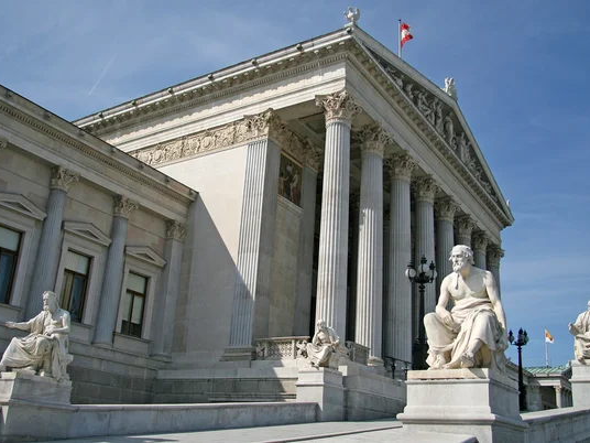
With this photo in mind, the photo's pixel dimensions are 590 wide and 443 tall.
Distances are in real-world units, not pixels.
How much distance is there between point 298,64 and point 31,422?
19096 millimetres

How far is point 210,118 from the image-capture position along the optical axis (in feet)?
97.1

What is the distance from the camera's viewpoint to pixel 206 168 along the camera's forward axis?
29.4 meters

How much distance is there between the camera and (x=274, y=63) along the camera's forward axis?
27.3 meters

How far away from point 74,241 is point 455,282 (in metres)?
17.7

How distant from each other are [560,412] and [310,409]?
6574 millimetres

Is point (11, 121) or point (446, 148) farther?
point (446, 148)

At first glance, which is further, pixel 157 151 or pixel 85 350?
pixel 157 151

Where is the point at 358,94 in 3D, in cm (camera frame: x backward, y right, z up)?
(-2697, 264, 530)

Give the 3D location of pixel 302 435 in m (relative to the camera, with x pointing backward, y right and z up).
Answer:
(-13.15, 0.15, -4.35)

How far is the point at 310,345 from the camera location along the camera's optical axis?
63.7 feet

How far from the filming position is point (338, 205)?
2502 cm

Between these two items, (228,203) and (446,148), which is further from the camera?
(446,148)

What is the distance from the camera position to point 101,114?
3344cm

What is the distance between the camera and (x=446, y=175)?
36.0 m

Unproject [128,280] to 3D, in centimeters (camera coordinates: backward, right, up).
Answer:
(-2663, -684, -242)

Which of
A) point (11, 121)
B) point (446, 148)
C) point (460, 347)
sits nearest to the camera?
point (460, 347)

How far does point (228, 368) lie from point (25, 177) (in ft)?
32.9

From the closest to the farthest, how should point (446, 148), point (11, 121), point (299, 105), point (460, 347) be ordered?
point (460, 347)
point (11, 121)
point (299, 105)
point (446, 148)

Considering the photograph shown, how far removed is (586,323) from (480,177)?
77.6ft

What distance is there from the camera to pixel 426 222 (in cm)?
3324

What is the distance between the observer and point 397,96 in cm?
2956

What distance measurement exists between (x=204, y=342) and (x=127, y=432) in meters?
13.1
